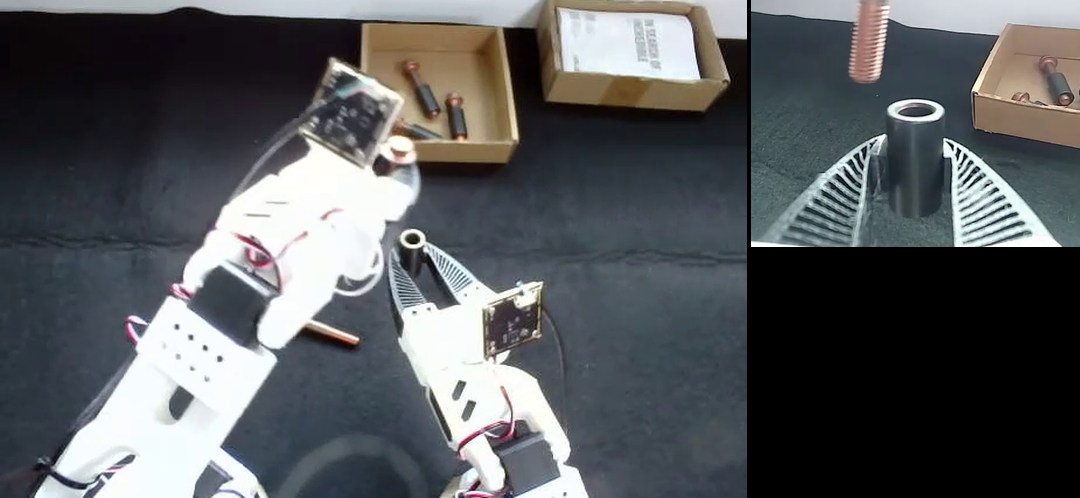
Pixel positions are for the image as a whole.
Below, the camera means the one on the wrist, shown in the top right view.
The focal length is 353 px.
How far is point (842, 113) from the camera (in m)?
0.377
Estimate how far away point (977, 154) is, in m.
0.306
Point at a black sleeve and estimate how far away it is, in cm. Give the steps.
Pixel: (915, 156)
Edges: (915, 99), (915, 216)
Apparent size = 216 - 99 = 117 px
Real size ≈ 4.1 cm
Depth = focal length * real size / apparent size = 353 * 4.1 / 117 = 12.4 cm
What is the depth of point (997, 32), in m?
0.465
